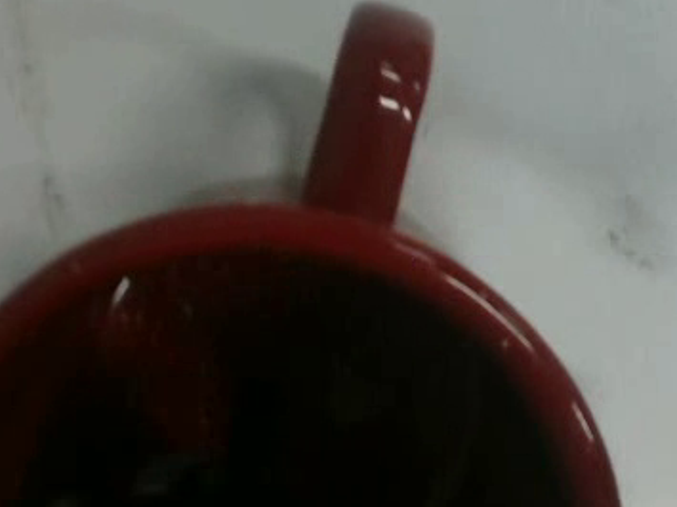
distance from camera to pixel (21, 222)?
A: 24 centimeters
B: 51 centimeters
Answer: A
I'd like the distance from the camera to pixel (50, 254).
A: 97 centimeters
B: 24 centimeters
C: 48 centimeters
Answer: B
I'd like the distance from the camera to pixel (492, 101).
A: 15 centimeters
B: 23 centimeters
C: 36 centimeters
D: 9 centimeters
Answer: B
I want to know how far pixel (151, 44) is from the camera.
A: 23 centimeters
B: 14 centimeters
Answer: A
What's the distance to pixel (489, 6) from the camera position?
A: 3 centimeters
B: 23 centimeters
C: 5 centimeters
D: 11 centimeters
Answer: B
